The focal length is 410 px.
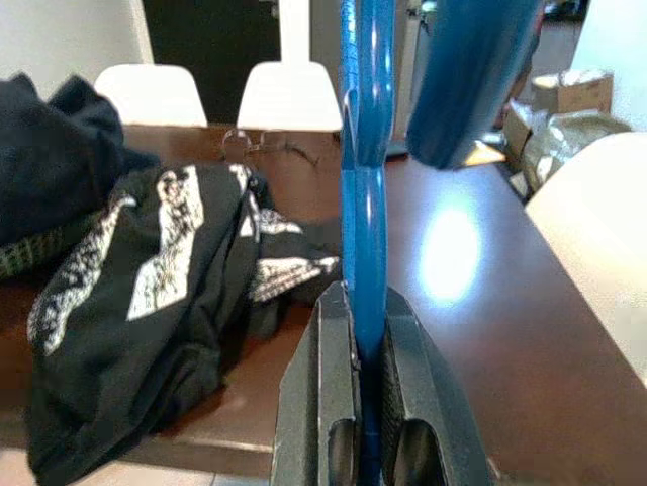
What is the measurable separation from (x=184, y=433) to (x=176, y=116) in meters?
1.003

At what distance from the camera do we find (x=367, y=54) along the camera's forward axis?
0.076 metres

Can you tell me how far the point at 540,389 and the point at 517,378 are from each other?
0.016 metres

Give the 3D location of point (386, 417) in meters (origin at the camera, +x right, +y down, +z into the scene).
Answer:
(0.011, 0.033, 0.073)

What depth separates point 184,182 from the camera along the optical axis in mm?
324

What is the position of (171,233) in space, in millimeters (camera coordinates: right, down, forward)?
(-111, -1, 294)

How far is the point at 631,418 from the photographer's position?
270 millimetres

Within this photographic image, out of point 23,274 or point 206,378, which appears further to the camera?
point 23,274

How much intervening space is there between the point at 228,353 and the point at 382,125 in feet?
0.877

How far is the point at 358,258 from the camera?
78 millimetres

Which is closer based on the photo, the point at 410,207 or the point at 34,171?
the point at 34,171

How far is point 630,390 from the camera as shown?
0.958 ft

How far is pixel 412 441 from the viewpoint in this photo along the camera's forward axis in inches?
2.63

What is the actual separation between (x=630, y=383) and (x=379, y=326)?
319 millimetres

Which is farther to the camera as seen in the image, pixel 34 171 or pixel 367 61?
pixel 34 171

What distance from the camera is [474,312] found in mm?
365

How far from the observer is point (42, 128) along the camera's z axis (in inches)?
13.32
